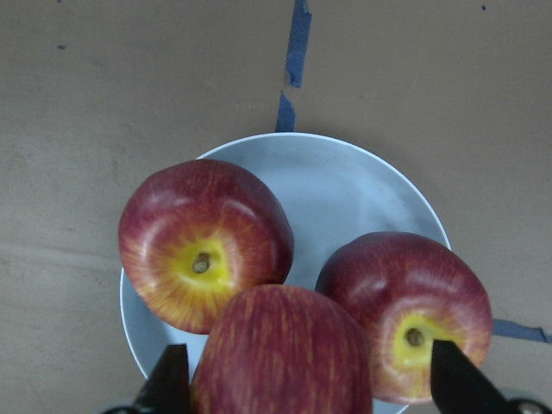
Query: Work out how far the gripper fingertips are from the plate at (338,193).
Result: Approx. 90 millimetres.
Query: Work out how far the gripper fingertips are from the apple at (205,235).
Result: Approx. 62 millimetres.
